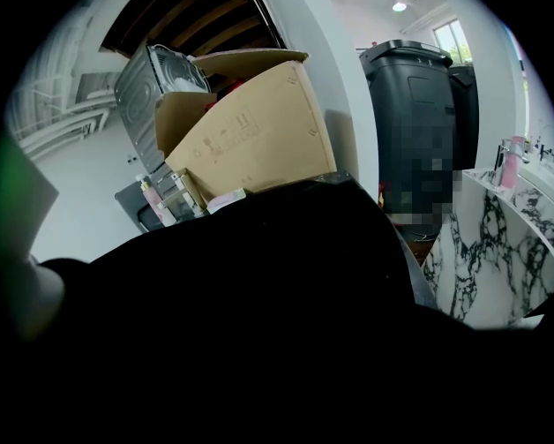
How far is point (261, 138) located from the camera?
0.30 m

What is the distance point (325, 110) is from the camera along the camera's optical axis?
2.358 feet

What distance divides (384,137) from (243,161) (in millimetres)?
717

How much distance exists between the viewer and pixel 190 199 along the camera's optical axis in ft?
1.38

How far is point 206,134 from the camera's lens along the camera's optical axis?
302 mm

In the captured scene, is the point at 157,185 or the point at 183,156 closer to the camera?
the point at 183,156

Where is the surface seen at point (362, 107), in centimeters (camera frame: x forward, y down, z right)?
(34.6, -42.4, 31.4)

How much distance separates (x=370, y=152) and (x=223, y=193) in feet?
1.98

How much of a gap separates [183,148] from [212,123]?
149mm

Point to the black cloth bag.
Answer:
[262, 332]

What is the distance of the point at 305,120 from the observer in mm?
258

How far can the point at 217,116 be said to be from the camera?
10.39 inches

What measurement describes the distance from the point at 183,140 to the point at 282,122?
310mm

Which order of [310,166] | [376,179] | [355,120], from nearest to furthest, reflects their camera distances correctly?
[310,166] < [355,120] < [376,179]

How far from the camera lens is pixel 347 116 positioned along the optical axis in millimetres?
411

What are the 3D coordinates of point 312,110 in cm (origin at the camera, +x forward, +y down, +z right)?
(24.2, -25.0, 8.0)

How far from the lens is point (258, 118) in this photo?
0.867 feet
